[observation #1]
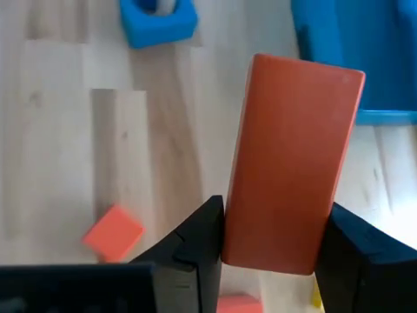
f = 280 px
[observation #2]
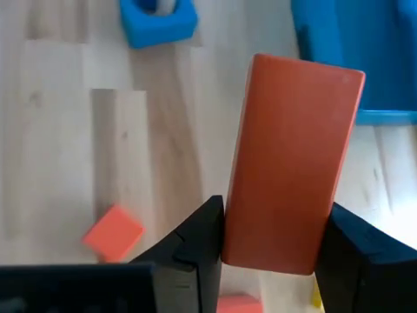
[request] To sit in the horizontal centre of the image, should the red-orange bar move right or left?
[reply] left
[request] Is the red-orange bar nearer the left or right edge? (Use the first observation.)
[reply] right
